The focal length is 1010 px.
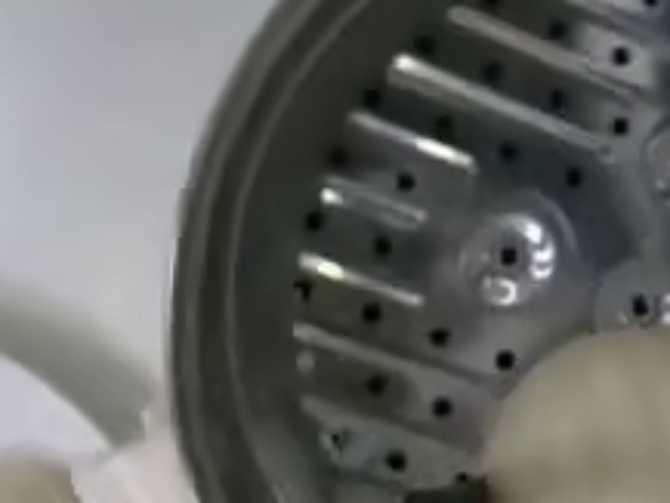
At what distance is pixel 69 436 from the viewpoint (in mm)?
467

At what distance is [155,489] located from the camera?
477 mm

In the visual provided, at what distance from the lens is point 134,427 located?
485mm

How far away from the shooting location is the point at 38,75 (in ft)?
1.552

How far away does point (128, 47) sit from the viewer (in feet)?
1.539

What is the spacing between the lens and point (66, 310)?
482mm

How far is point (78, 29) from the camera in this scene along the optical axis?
1.541 feet

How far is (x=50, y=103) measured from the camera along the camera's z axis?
0.474 metres

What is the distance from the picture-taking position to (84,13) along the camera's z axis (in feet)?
1.539
